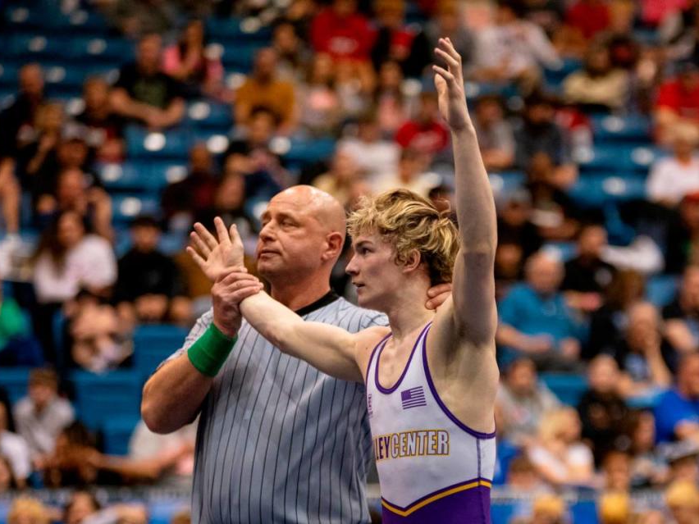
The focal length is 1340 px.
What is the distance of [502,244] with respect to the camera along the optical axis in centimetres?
1159

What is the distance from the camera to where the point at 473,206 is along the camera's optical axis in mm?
3644

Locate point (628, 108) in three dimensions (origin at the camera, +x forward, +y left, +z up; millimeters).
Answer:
(15221, -3184, 1749)

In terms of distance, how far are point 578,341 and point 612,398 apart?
128 cm

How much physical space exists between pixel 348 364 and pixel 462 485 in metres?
0.63

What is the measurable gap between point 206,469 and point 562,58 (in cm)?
1210

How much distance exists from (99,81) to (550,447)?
6364 millimetres

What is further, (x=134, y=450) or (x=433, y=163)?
(x=433, y=163)

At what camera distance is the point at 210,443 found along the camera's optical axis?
4.69 metres

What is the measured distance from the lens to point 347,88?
13961 millimetres

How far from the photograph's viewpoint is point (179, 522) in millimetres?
7452

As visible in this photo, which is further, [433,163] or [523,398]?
[433,163]

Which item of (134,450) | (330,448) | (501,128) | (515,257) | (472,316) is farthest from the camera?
(501,128)

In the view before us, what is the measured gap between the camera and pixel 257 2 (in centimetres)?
1595

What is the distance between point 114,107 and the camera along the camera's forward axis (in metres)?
13.6

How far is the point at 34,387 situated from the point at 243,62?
21.8 ft

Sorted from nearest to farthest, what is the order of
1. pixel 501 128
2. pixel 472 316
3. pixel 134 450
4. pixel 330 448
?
1. pixel 472 316
2. pixel 330 448
3. pixel 134 450
4. pixel 501 128

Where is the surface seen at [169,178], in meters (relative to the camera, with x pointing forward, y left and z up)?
(13.09, 1.76, 0.82)

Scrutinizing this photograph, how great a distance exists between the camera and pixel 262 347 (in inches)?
188

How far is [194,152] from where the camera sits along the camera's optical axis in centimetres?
1213

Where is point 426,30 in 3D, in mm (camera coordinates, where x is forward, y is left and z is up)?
(15369, -882, 2660)

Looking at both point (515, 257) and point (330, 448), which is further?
point (515, 257)

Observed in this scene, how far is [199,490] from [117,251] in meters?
7.51
